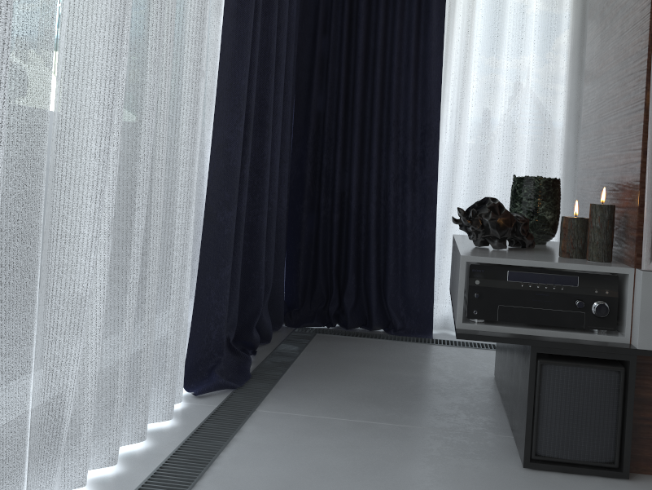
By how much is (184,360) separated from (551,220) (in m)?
1.23

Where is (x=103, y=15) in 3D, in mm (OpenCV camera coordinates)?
(-434, -447, 1386)

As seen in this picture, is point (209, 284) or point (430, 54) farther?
point (430, 54)

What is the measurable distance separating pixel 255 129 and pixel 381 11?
0.97m

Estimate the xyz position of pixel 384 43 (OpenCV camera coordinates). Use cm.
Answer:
(27, -92, 321)

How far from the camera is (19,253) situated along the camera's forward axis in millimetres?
1237

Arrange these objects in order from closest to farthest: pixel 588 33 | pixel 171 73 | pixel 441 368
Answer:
pixel 171 73 < pixel 588 33 < pixel 441 368

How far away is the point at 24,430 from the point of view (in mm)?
1311

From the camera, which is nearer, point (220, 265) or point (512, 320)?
point (512, 320)

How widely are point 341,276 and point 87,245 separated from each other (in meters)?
2.04

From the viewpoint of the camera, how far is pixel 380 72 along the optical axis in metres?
3.19

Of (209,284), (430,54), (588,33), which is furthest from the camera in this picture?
(430,54)

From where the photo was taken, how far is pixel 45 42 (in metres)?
1.23

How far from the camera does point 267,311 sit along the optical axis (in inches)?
116

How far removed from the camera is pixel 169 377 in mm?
1956

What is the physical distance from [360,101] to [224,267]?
1.23m

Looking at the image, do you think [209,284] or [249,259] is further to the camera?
[249,259]

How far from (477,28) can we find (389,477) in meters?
2.25

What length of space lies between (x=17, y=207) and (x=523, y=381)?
1.27m

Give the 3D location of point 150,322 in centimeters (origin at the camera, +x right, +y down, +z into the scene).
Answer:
(-43, 19, 179)

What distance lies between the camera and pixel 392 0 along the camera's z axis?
10.5 ft

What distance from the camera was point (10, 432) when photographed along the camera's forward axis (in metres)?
1.27

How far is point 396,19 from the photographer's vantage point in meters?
3.16
